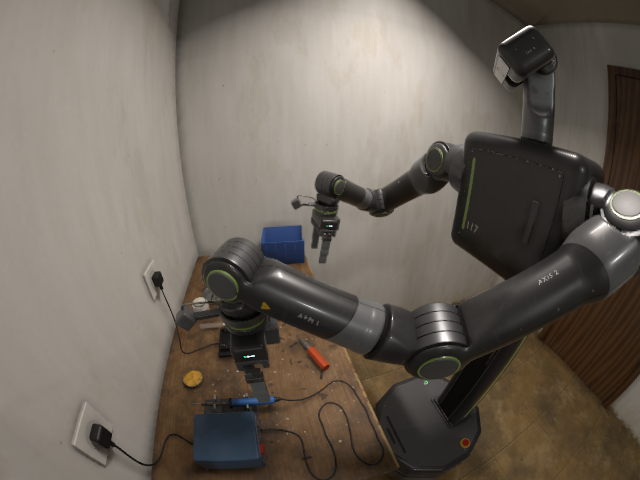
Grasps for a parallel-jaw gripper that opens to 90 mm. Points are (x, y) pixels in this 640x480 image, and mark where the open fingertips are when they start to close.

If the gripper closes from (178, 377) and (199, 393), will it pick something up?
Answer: No

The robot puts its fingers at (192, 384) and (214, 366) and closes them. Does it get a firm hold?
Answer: No

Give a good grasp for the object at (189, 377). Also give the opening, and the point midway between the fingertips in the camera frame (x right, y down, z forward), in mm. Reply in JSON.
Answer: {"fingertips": [[181, 385], [205, 371]], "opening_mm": 78, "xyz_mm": [-328, 360, 521]}

